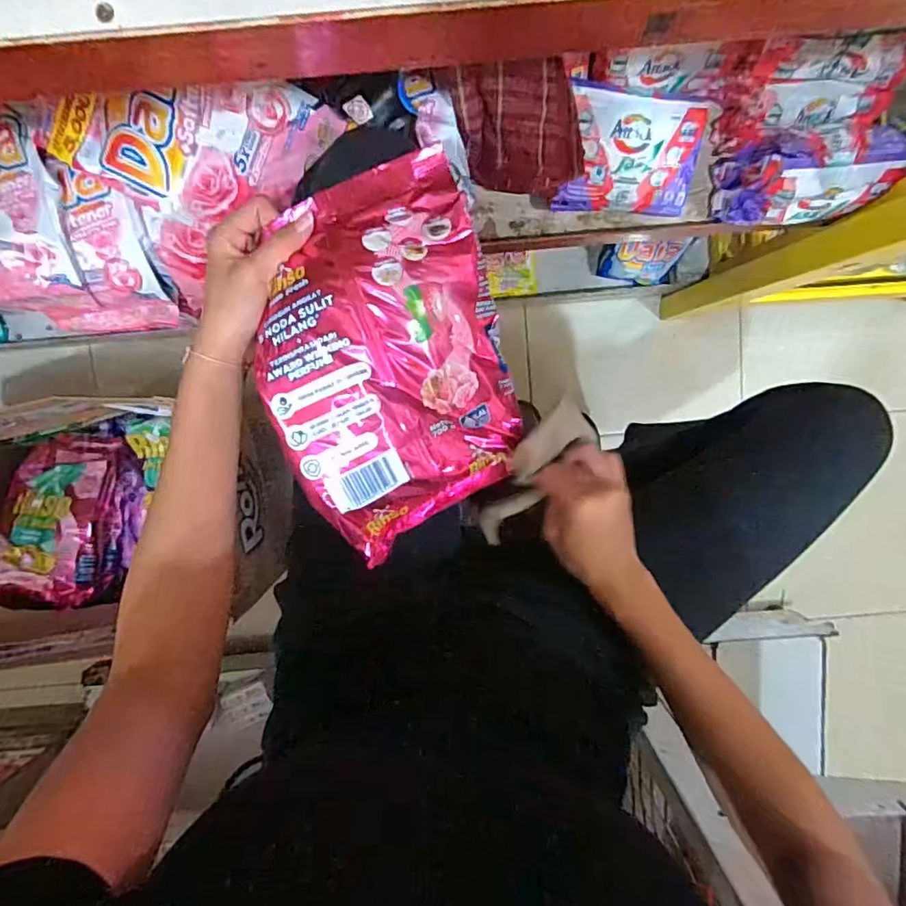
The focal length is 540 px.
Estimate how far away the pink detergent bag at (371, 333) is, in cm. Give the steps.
Edge pixels: (319, 183), (450, 508)
Real span ≈ 25.9 cm
Apparent span = sqrt((450 - 319)^2 + (508 - 183)^2) = 350 px
Distance = focal length * real span / apparent span = 540 * 25.9 / 350 = 40.0 cm
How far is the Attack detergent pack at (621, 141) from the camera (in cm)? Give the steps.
Edge pixels: (572, 90), (711, 115)
Real span ≈ 13.8 cm
Apparent span = sqrt((711 - 572)^2 + (115 - 90)^2) = 141 px
Distance = focal length * real span / apparent span = 540 * 13.8 / 141 = 52.9 cm
